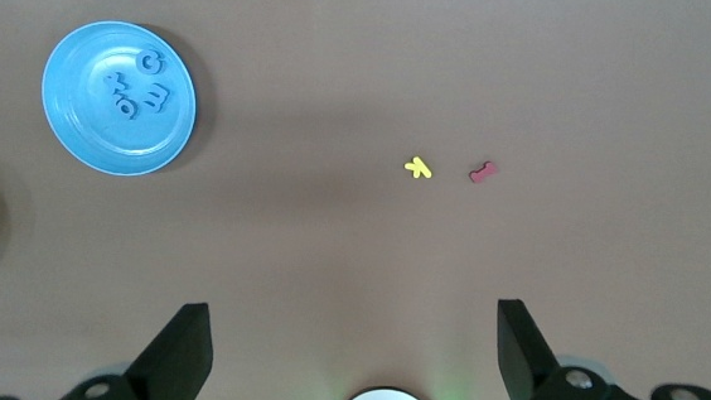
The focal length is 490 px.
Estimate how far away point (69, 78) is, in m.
0.621
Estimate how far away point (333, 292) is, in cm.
69.0
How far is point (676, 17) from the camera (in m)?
0.599
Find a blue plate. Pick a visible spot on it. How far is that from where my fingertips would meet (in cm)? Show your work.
Where the fingertips would meet: at (353, 309), depth ≈ 16.4 cm
Blue plate: at (119, 95), depth ≈ 63.0 cm
Ahead = object depth - fingertip depth = 63.0 - 16.4 = 46.6 cm
Right of the fingertips ≈ -33.6 cm
Down from the fingertips ≈ -10.8 cm
Distance = √(ahead² + right² + down²) = √(46.6² + (-33.6)² + (-10.8)²) = 58.5 cm
